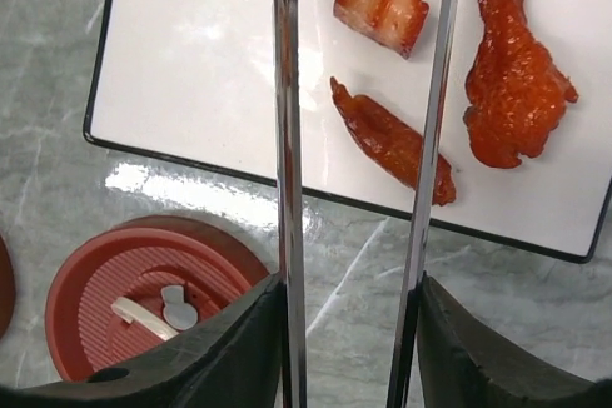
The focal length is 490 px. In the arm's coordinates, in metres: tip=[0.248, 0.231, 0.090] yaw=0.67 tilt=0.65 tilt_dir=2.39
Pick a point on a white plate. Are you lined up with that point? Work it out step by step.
White plate: pixel (184, 80)
Going straight down, the gripper lands at: (377, 224)
Gap right in the image ≈ -0.078 m
Gap up in the image ≈ 0.063 m
Image right, in the arm's axes = (cos(yaw), sin(yaw)) = (cos(0.67), sin(0.67)) = (0.784, 0.621)
Image up, in the arm's axes = (-sin(yaw), cos(yaw)) = (-0.621, 0.784)
Move = gap right × image right + gap up × image up = -0.078 × (0.784, 0.621) + 0.063 × (-0.621, 0.784) = (-0.100, 0.001) m
Target = tip + move = (0.248, 0.231) + (-0.100, 0.001) = (0.148, 0.232) m
Length of the move = √((-0.100)² + 0.001²) = 0.100 m
Lined up (within 0.02 m)? 0.100 ≥ 0.02, so no
